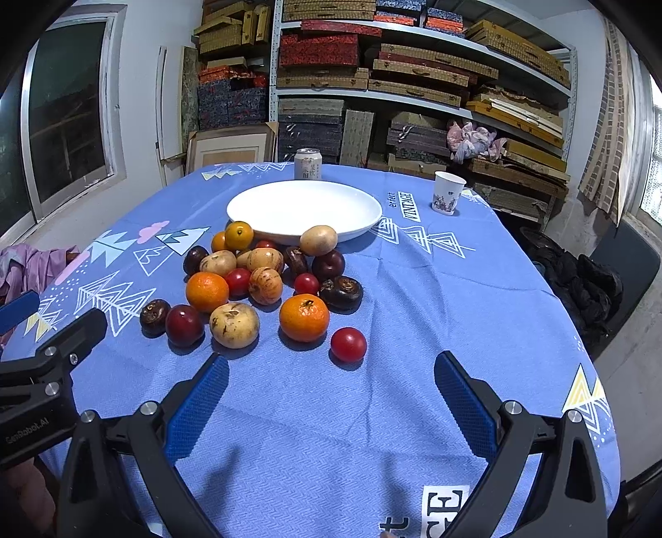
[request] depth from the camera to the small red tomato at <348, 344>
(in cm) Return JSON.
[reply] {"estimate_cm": 21.0}
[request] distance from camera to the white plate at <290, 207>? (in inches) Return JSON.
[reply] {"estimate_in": 18.2}
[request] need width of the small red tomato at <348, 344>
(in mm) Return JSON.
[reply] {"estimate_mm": 32}
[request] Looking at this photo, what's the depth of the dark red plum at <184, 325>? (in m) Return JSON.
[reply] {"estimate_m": 0.202}
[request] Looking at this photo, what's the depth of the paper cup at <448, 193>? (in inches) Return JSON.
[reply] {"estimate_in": 19.0}
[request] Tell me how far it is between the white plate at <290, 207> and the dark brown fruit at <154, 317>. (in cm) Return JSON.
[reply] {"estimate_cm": 32.1}
